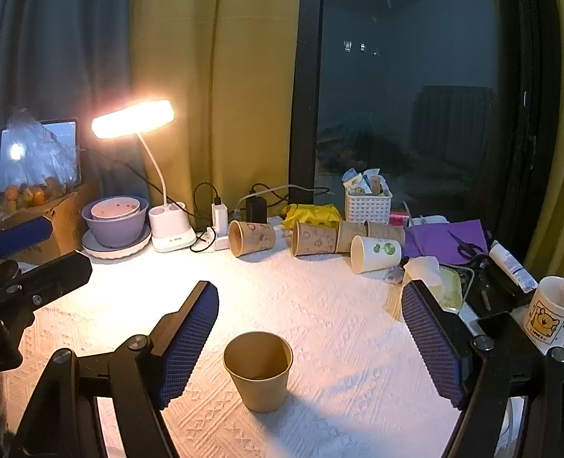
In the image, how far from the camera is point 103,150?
1.984 feet

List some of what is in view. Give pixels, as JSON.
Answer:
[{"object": "mug", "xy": [554, 315]}]

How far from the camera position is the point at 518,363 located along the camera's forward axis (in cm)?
5.9

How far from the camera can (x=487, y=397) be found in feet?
0.16

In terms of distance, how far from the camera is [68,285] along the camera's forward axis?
117 millimetres

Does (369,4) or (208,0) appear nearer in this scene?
(208,0)

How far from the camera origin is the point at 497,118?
83.7 centimetres

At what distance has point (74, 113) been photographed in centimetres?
54.8

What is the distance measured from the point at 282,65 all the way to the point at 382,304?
501mm

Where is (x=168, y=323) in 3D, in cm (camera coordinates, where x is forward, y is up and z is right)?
(9.0, -3.2, -3.9)

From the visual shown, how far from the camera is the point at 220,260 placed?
0.59 meters

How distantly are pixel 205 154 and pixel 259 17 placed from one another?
0.33 metres

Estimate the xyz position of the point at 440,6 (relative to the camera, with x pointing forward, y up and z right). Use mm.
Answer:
(613, 706, 490)

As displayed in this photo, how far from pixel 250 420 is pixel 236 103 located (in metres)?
0.57

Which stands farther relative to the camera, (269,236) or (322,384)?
(269,236)

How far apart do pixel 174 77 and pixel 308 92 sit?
0.32 m

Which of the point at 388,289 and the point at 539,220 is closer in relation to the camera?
the point at 388,289

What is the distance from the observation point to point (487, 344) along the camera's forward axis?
66 millimetres
